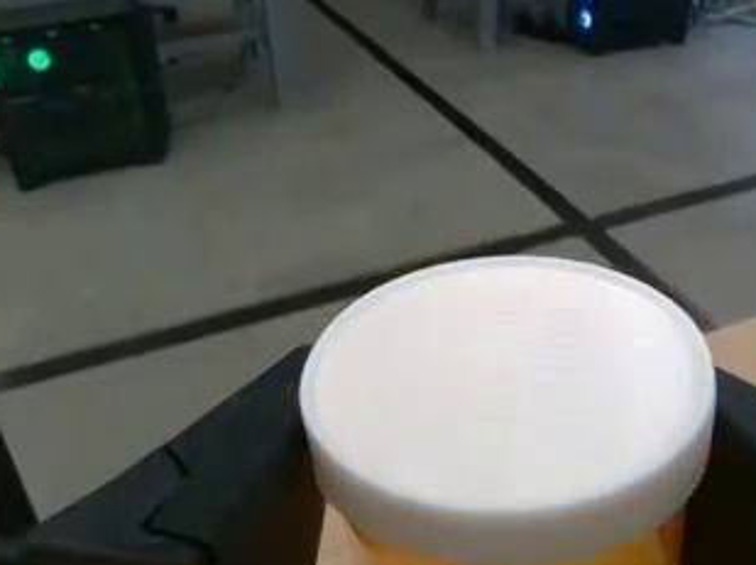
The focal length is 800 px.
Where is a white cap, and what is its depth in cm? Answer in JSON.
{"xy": [510, 375], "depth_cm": 8.3}
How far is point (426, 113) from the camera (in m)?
2.64
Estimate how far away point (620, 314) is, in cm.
9.0
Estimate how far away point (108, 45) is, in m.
2.28
